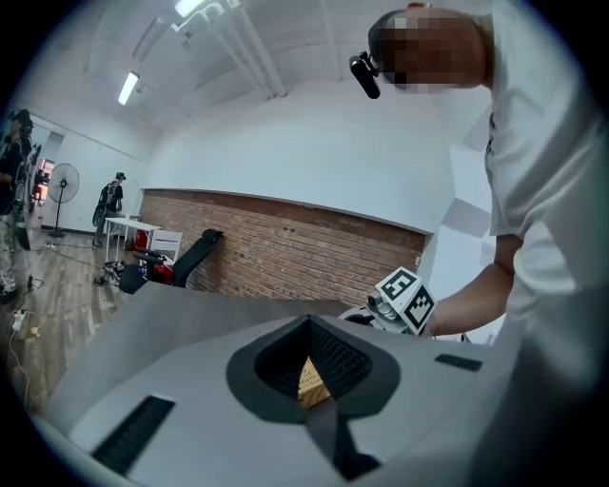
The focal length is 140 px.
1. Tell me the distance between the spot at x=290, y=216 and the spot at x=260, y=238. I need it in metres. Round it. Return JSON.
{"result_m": 0.4}
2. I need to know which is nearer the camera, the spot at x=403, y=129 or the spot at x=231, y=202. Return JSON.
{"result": "spot at x=403, y=129"}
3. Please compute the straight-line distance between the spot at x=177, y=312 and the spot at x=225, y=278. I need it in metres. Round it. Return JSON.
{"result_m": 1.1}
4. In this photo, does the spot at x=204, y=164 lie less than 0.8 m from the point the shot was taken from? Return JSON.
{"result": false}
